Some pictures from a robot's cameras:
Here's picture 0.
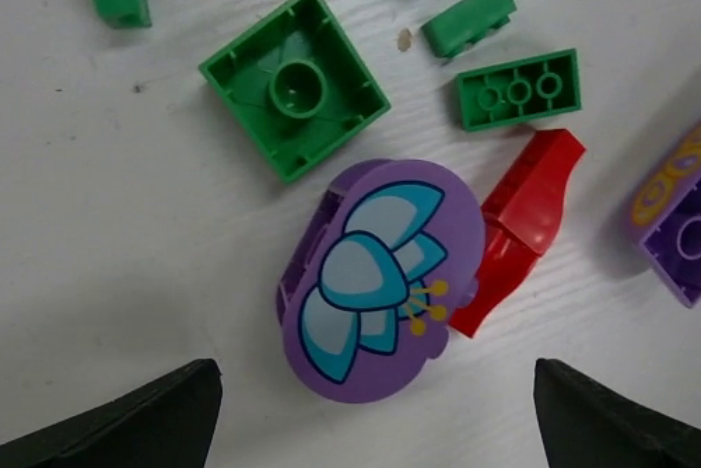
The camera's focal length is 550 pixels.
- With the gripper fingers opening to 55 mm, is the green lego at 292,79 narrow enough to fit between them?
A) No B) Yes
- B
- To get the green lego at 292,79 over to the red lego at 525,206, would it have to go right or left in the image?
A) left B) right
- B
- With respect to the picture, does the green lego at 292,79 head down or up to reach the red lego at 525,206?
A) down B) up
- A
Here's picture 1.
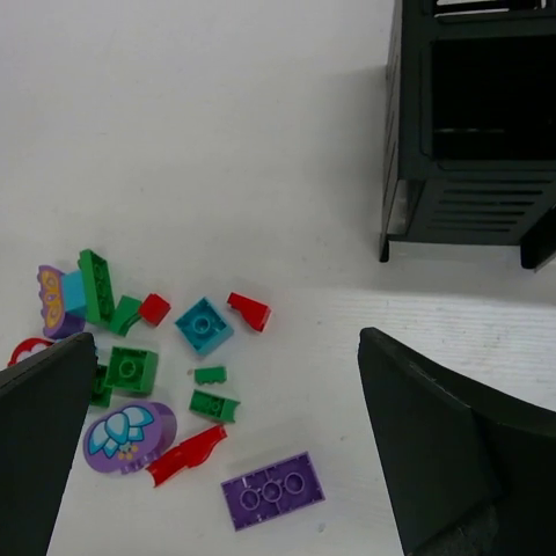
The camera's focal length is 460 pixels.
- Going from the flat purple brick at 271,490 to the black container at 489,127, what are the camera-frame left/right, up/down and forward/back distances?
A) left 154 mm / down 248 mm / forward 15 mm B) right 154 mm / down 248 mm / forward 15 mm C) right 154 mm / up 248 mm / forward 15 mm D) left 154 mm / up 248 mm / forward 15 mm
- C
